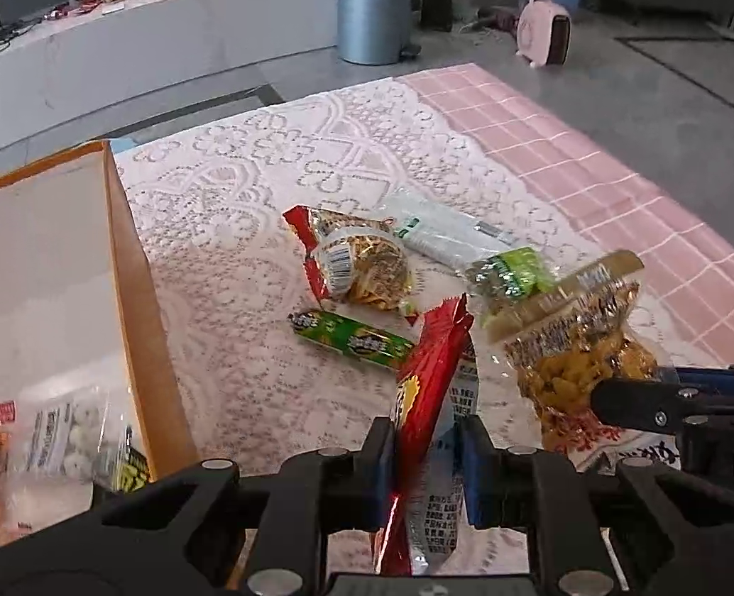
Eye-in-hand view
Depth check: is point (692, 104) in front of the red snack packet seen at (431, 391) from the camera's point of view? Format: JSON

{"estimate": false}

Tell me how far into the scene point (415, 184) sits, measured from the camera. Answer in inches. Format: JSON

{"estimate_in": 18.7}

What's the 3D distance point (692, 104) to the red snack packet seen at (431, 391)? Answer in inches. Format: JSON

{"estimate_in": 78.4}

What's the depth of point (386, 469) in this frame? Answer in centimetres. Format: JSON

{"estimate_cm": 11.3}

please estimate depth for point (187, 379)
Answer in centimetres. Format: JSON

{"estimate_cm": 33.3}

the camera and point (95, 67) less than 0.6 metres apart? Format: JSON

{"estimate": false}

